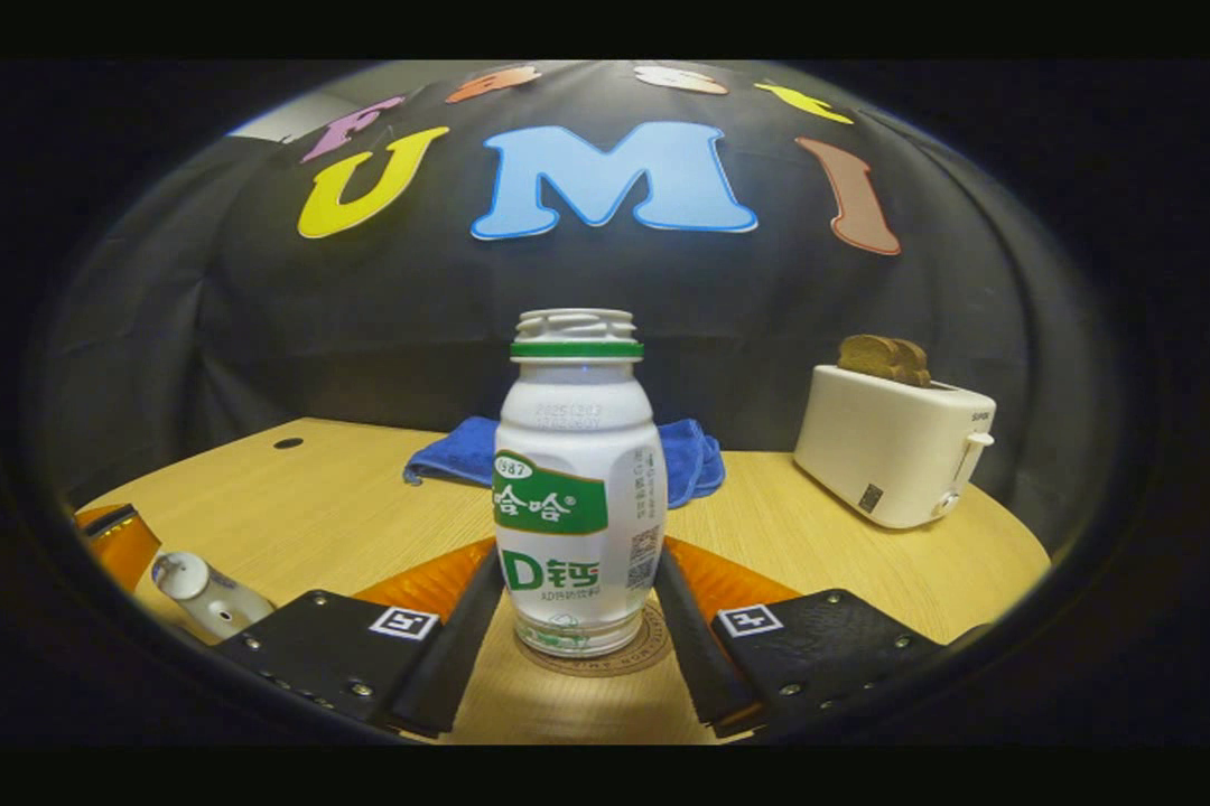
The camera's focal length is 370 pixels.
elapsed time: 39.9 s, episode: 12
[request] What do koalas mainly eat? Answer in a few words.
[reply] Eucalyptus leaves
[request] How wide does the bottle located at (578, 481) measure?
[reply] 56 mm
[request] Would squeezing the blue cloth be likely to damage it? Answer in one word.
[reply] No
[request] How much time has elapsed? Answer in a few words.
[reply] 39.9 s
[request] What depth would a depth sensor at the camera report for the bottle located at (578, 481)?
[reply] 101 mm
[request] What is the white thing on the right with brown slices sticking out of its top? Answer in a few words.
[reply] A toaster
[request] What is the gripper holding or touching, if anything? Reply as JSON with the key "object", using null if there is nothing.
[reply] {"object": "white plastic bottle"}
